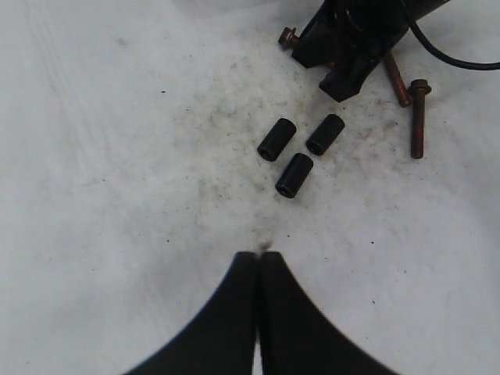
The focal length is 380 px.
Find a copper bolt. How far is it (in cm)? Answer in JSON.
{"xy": [289, 39], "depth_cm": 34.3}
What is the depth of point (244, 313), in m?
0.080
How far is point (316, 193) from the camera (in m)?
0.315
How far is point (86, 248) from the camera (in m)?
0.265
